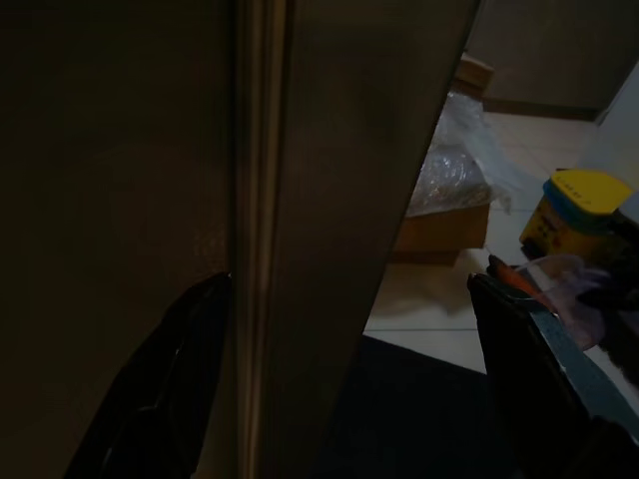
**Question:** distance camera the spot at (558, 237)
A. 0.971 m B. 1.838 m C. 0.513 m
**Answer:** A

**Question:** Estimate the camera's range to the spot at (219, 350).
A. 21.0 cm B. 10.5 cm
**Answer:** B

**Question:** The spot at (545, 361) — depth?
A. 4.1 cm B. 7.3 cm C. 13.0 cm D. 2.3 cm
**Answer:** B

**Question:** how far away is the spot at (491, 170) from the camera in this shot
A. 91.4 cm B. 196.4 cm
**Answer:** A

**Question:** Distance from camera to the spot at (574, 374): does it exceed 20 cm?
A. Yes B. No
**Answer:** B

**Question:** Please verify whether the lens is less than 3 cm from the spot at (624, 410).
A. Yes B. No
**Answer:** B

